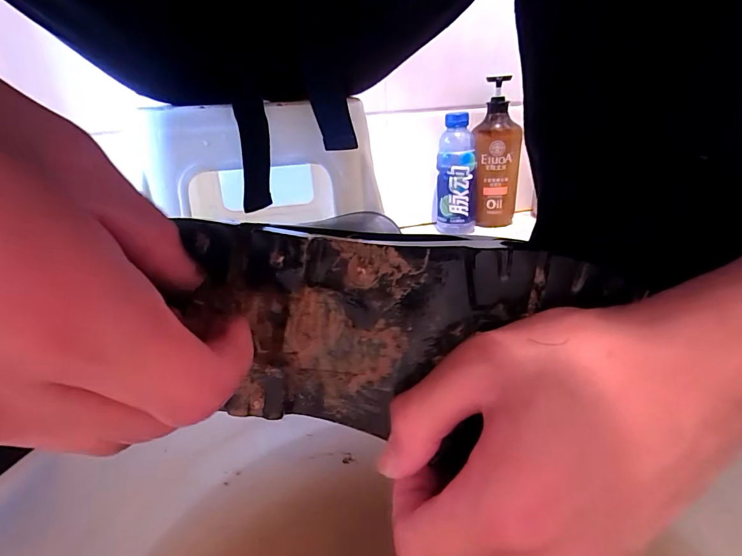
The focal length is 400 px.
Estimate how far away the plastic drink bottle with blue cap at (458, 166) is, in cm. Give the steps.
Edge pixels: (457, 112), (455, 235)
Physical size ≈ 22.3 cm
Apparent size = √((457 − 455)² + (235 − 112)²) = 123 px
Distance from the camera = focal length × physical size / apparent size = 400 × 22.3 / 123 = 72.5 cm
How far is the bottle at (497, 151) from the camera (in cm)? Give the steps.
Edge pixels: (496, 75), (502, 226)
Physical size ≈ 26.5 cm
Apparent size = √((502 − 496)² + (226 − 75)²) = 151 px
Distance from the camera = focal length × physical size / apparent size = 400 × 26.5 / 151 = 70.2 cm
